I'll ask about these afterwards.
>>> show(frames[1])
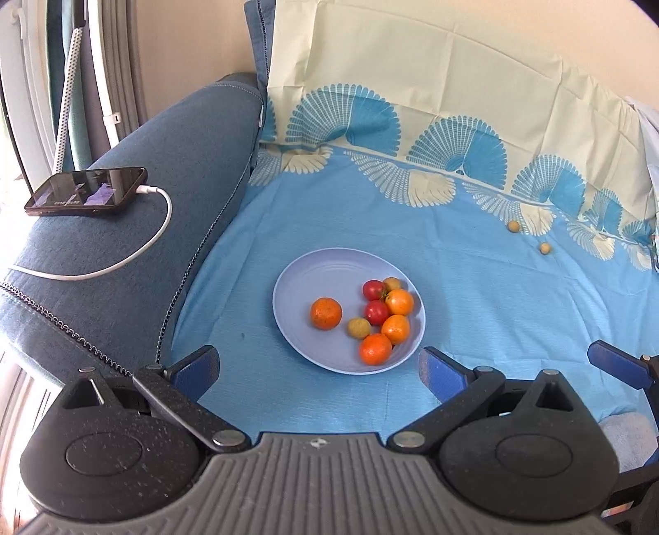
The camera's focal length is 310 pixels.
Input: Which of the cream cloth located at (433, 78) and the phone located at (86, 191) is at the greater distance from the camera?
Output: The cream cloth
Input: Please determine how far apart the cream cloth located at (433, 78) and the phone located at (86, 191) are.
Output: 66.4 centimeters
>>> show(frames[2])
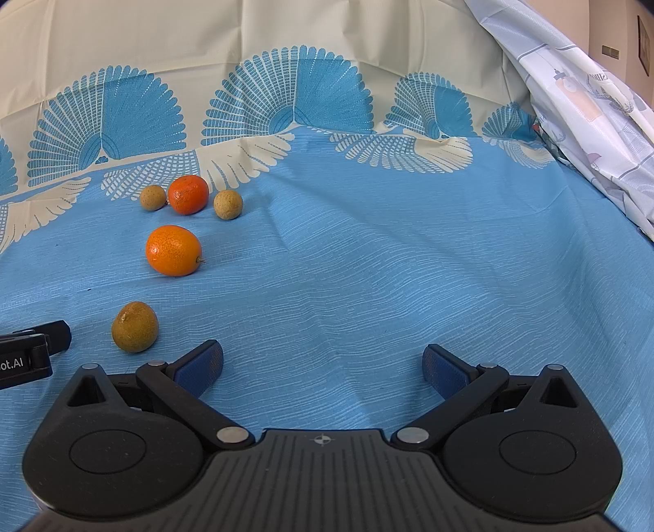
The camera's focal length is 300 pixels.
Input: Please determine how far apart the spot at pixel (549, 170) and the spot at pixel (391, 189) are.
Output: 34.7 centimeters
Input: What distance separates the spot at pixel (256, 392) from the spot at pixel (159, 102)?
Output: 41.1 centimeters
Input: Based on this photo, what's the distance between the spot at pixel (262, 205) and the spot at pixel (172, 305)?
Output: 12.4 centimeters
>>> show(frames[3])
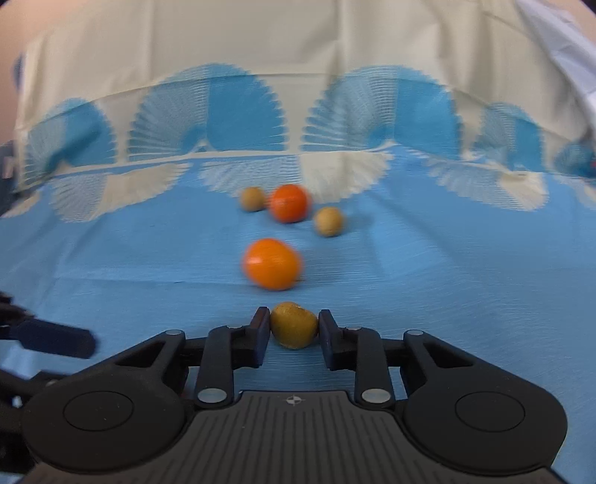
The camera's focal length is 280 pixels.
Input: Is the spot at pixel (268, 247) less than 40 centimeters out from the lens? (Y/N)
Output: Y
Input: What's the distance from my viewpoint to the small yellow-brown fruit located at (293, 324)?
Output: 12.8 centimeters
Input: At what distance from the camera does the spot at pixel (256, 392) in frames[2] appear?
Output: 12.4 centimeters
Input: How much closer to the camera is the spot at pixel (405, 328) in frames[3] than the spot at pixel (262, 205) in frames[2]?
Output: 10.2 centimeters
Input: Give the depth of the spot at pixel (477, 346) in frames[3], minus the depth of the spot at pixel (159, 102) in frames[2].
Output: -20.0 centimeters
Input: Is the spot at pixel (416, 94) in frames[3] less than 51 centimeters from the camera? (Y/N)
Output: Y
